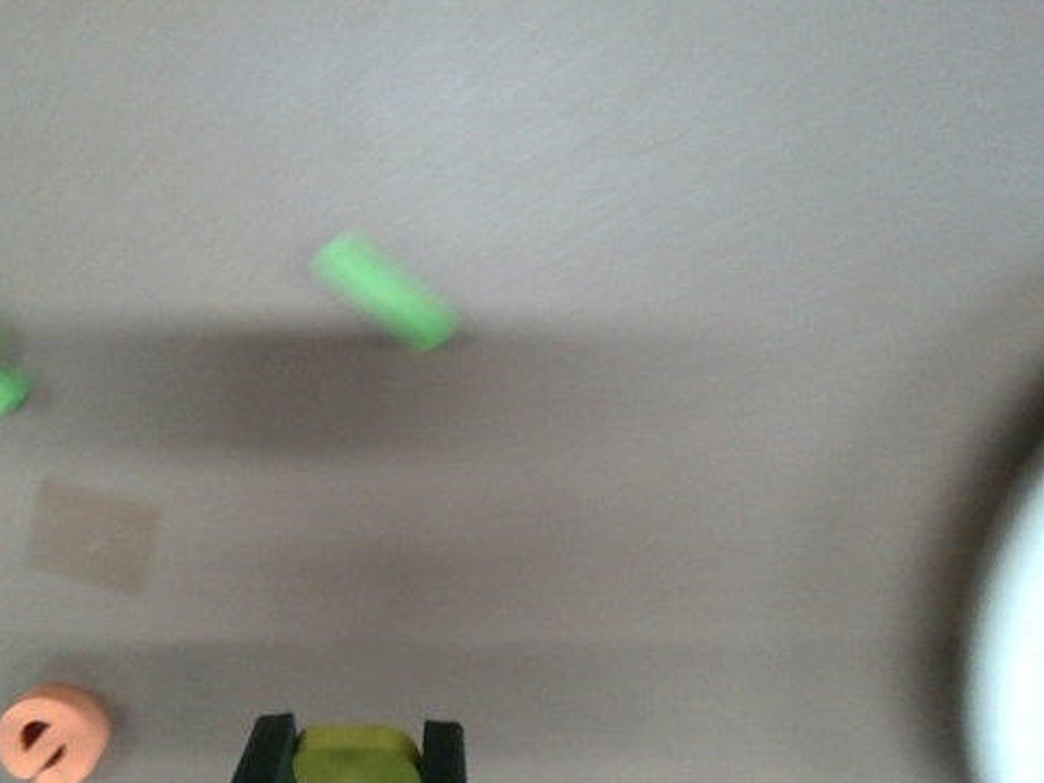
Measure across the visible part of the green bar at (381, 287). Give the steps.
Physical span ~ 3.3 cm
Edges: (327, 245), (446, 339)
Apparent span = sqrt((446 - 327)**2 + (339 - 245)**2) = 152 px
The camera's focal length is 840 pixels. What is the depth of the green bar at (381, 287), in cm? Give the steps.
Depth = focal length * physical span / apparent span = 840 * 3.3 / 152 = 18.2 cm
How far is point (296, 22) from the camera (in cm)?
17.6
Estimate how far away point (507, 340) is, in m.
0.192
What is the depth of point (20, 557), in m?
0.205
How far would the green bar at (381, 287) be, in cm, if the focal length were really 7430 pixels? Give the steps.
Depth = focal length * physical span / apparent span = 7430 * 3.3 / 152 = 161.3 cm
